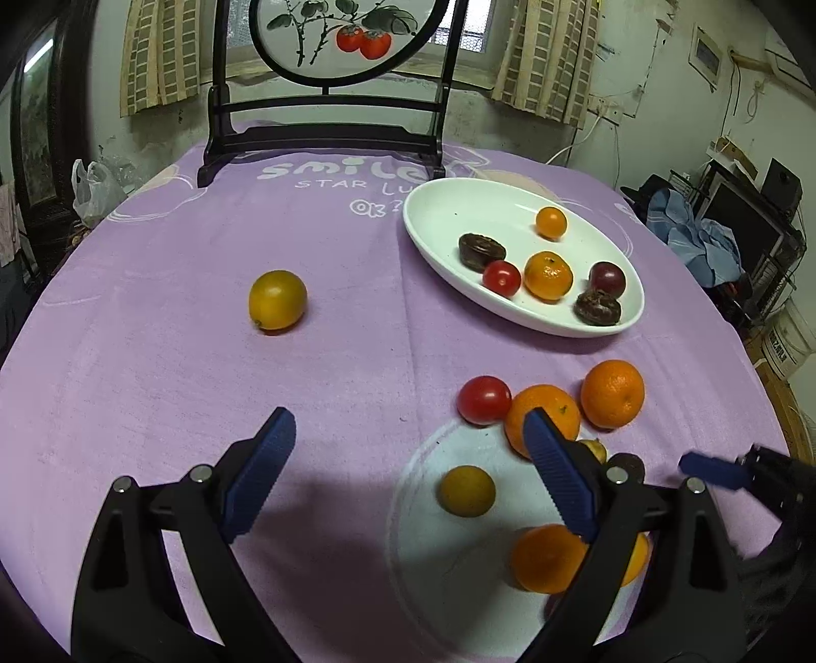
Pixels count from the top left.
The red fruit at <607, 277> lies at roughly 244mm from the camera.
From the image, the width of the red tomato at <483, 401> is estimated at 30mm.
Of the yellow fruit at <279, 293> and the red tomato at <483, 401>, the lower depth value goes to the red tomato.
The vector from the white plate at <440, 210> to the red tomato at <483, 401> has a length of 229mm.
